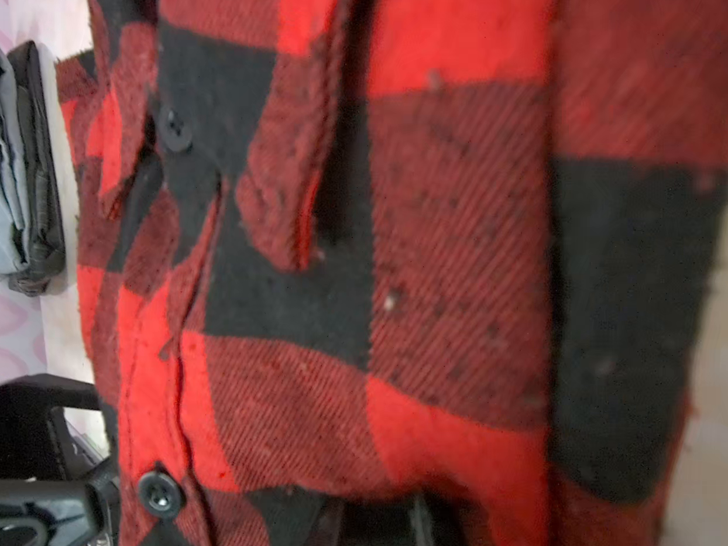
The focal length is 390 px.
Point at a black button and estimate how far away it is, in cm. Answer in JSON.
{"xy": [159, 491], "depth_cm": 10.8}
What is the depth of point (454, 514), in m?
0.082
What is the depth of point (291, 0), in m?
0.063
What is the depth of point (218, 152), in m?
0.080
